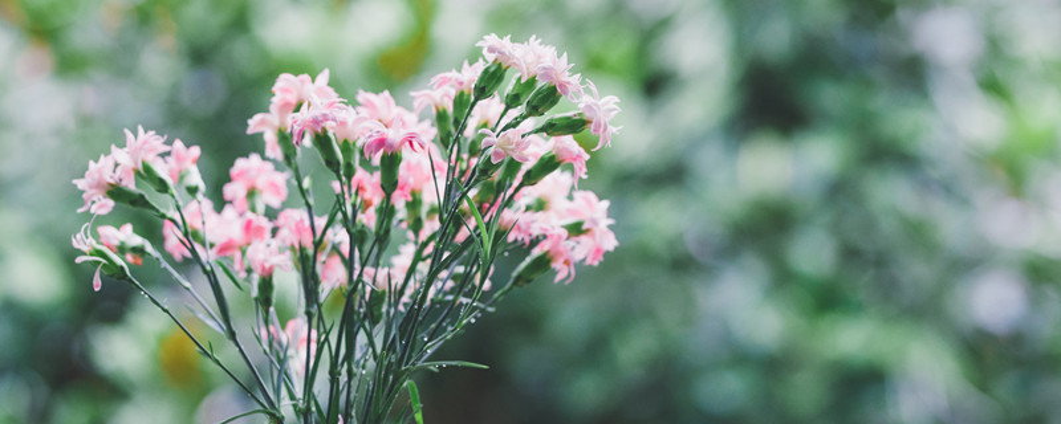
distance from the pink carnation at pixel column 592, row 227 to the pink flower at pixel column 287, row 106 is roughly 0.161 meters
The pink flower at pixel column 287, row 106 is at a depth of 0.548 meters.
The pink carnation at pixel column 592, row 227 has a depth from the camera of 0.551 meters.
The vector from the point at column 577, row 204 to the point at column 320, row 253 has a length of 0.132 meters.
